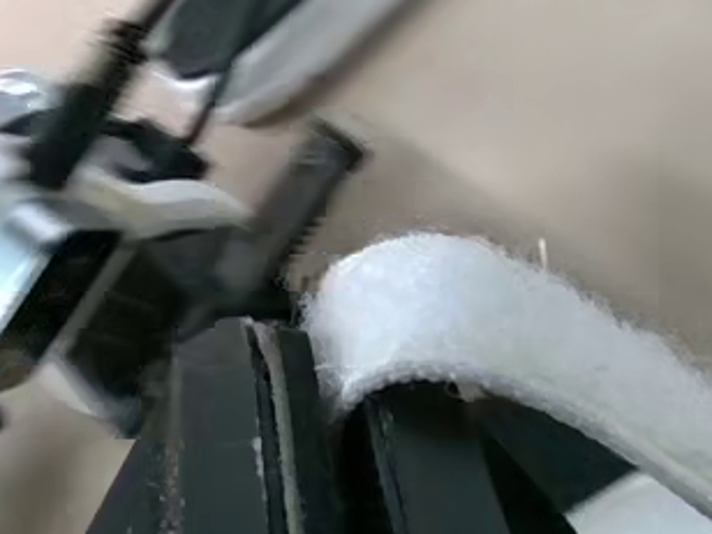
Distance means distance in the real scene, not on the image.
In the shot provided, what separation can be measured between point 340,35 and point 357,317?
25.3cm

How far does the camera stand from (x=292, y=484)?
0.064m

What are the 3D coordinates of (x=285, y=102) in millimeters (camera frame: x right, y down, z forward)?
(-26, -61, 332)

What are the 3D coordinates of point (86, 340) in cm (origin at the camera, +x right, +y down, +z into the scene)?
(-6.3, 1.7, 20.4)

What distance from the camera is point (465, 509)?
0.213ft

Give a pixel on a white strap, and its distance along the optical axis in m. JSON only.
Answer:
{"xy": [514, 359], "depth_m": 0.074}

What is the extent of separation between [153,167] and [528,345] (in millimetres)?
183

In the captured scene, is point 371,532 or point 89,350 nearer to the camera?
point 371,532

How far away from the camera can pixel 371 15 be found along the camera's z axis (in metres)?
0.315

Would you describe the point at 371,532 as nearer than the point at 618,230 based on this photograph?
Yes

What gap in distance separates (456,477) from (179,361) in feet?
0.077

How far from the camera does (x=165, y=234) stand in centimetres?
20.9

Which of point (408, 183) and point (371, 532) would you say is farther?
point (408, 183)

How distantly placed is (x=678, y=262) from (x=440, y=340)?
15.8 cm

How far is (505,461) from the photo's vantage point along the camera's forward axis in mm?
70

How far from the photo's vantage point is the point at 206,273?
208 mm

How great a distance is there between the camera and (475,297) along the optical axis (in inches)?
3.09

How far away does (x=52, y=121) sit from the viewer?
0.177 metres
